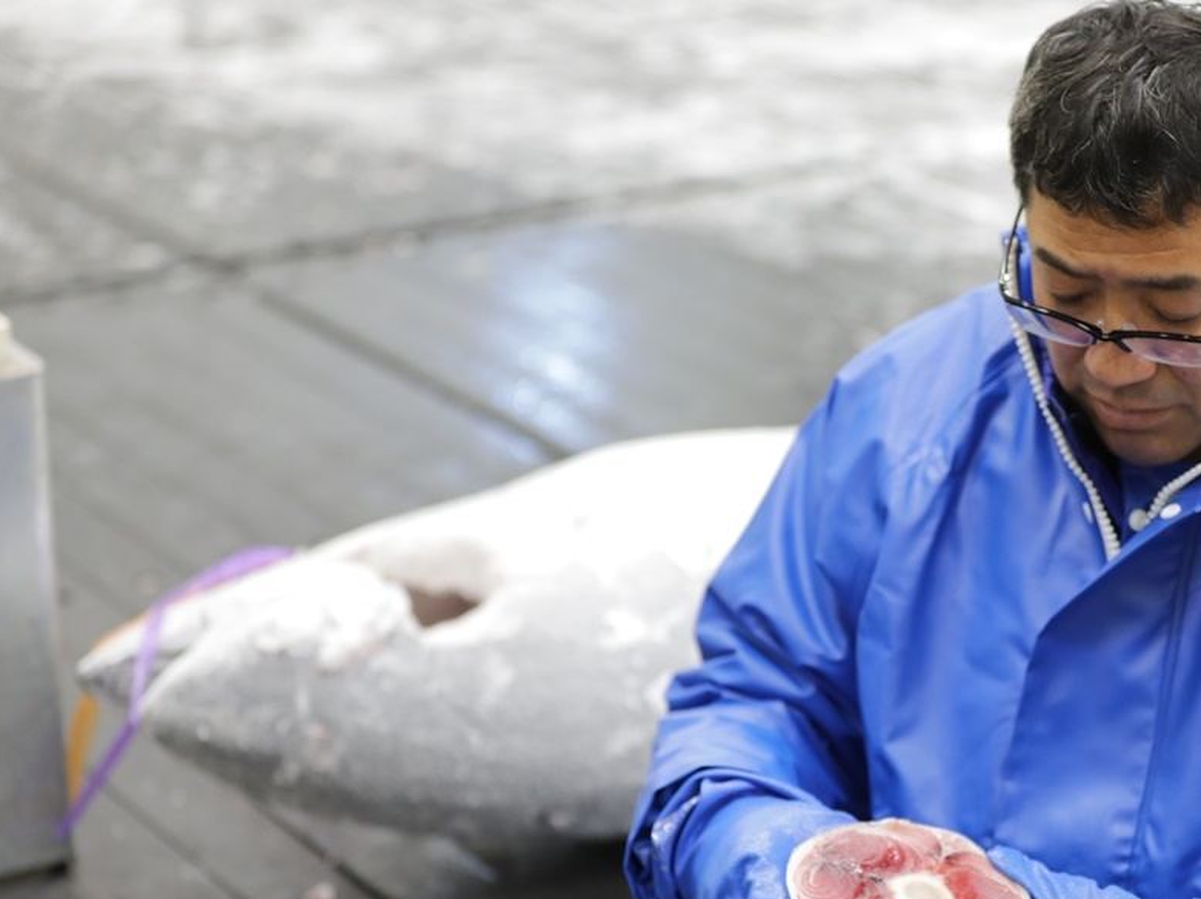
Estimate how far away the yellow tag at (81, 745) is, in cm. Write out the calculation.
Opposite edges: (91, 694), (70, 798)
Real size ≈ 16.8 cm
Apparent size = √((91 − 70)² + (798 − 694)²) = 106 px
Focal length ≈ 2450 px
Depth = focal length × real size / apparent size = 2450 × 16.8 / 106 = 388.3 cm
